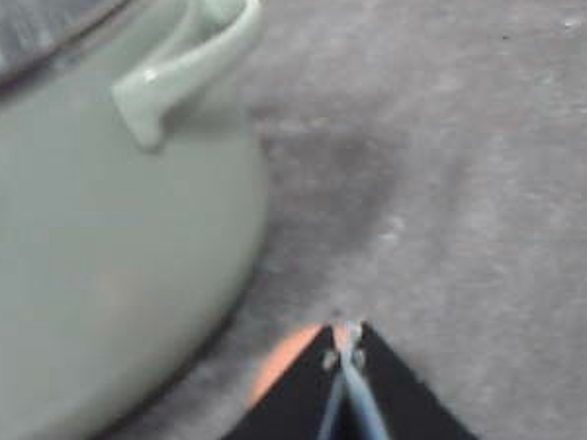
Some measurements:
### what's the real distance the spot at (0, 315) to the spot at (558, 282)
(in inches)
It's about 7.6 inches.

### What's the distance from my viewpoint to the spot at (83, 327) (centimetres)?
Depth: 29.0 centimetres.

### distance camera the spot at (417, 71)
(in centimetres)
Approximately 50.9 centimetres.

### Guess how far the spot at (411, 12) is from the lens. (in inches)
The camera is 23.0 inches from the spot at (411, 12).

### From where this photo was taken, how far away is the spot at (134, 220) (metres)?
That's 0.294 metres.

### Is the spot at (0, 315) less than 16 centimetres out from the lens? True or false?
false

